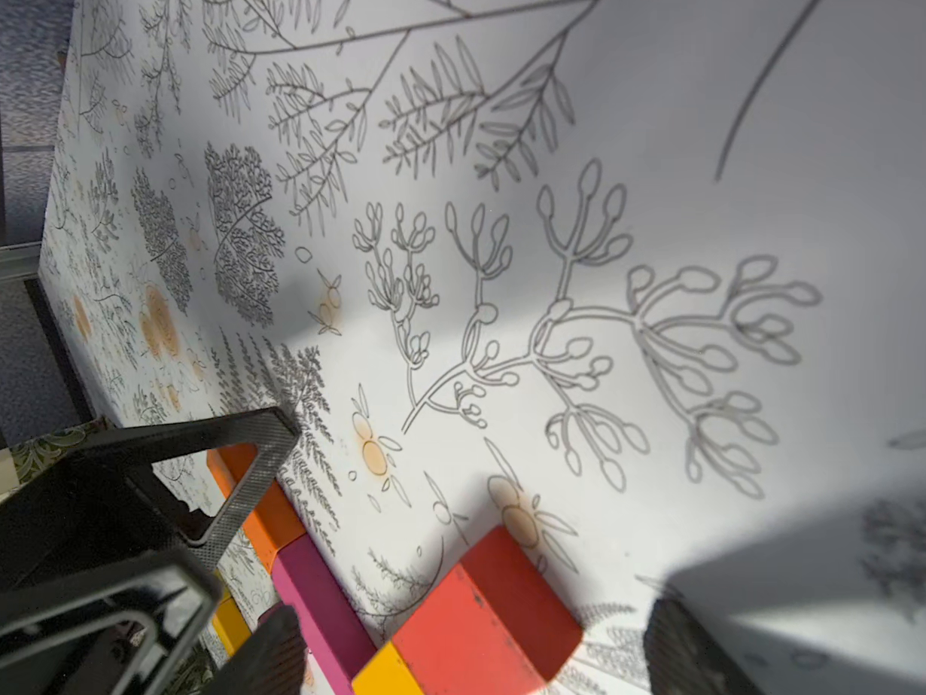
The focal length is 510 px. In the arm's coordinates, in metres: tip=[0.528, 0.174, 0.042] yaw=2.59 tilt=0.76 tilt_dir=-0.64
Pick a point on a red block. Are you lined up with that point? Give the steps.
Red block: at (491, 632)
Going straight down, the gripper lands at: (551, 556)
Error right in the picture ≈ -0.006 m
Error up in the picture ≈ -0.014 m
Picture right, in the arm's axes = (cos(yaw), sin(yaw)) = (cos(2.59), sin(2.59)) = (-0.852, 0.524)
Picture up, in the arm's axes = (-sin(yaw), cos(yaw)) = (-0.524, -0.852)
Move = error right × picture right + error up × picture up = -0.006 × (-0.852, 0.524) + (-0.014) × (-0.524, -0.852) = (0.012, 0.009) m
Target = tip + move = (0.528, 0.174) + (0.012, 0.009) = (0.540, 0.183) m
Distance to move = √(0.012² + 0.009²) = 0.015 m
Lined up (within 0.02 m)? 0.015 < 0.02, so yes
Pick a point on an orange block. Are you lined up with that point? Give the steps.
Orange block: at (271, 525)
Going straight down, the gripper lands at: (551, 556)
Error right in the picture ≈ -0.129 m
Error up in the picture ≈ -0.065 m (measured parallel to the ground, though from here the point appears above the landing spot)
Picture right, in the arm's axes = (cos(yaw), sin(yaw)) = (cos(2.59), sin(2.59)) = (-0.852, 0.524)
Picture up, in the arm's axes = (-sin(yaw), cos(yaw)) = (-0.524, -0.852)
Move = error right × picture right + error up × picture up = -0.129 × (-0.852, 0.524) + (-0.065) × (-0.524, -0.852) = (0.144, -0.012) m
Target = tip + move = (0.528, 0.174) + (0.144, -0.012) = (0.672, 0.162) m
Distance to move = √(0.144² + (-0.012)²) = 0.144 m
Lined up (within 0.02 m)? 0.144 ≥ 0.02, so no
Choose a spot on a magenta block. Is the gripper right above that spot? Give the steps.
Magenta block: at (336, 635)
Going straight down, the gripper lands at: (551, 556)
Error right in the picture ≈ -0.088 m
Error up in the picture ≈ -0.090 m
Picture right, in the arm's axes = (cos(yaw), sin(yaw)) = (cos(2.59), sin(2.59)) = (-0.852, 0.524)
Picture up, in the arm's axes = (-sin(yaw), cos(yaw)) = (-0.524, -0.852)
Move = error right × picture right + error up × picture up = -0.088 × (-0.852, 0.524) + (-0.090) × (-0.524, -0.852) = (0.122, 0.031) m
Target = tip + move = (0.528, 0.174) + (0.122, 0.031) = (0.650, 0.205) m
Distance to move = √(0.122² + 0.031²) = 0.126 m
Lined up (within 0.02 m)? 0.126 ≥ 0.02, so no
